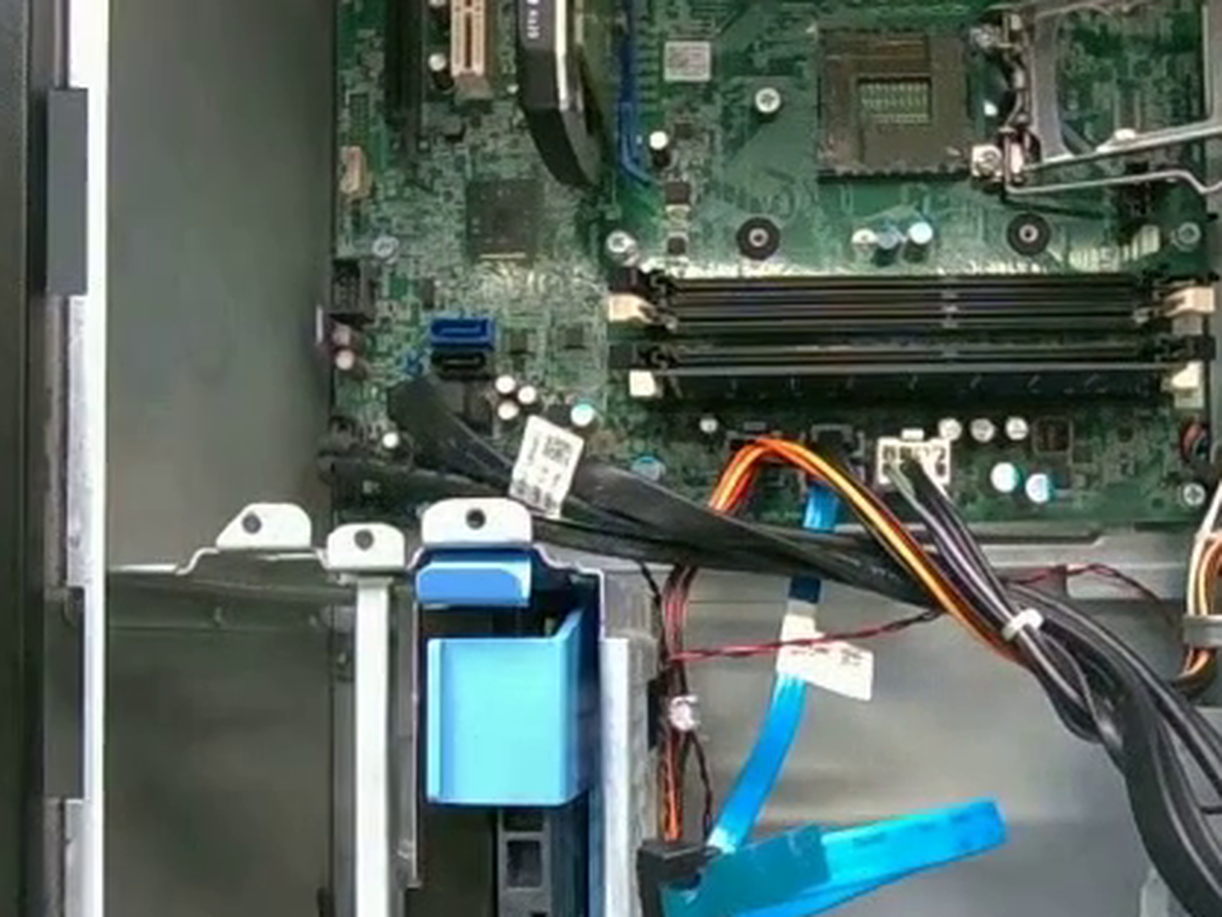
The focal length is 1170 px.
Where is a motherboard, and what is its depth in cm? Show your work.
Pixel: (687, 200)
Opposite edges: (338, 216), (1208, 216)
Size in the image = 1208 − 338 = 870 px
Physical size ≈ 24.2 cm
Depth = focal length × physical size ÷ size in the image = 1170 × 24.2 ÷ 870 = 32.5 cm
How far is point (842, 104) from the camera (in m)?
0.322
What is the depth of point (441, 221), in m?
0.326
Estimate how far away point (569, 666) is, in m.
0.187
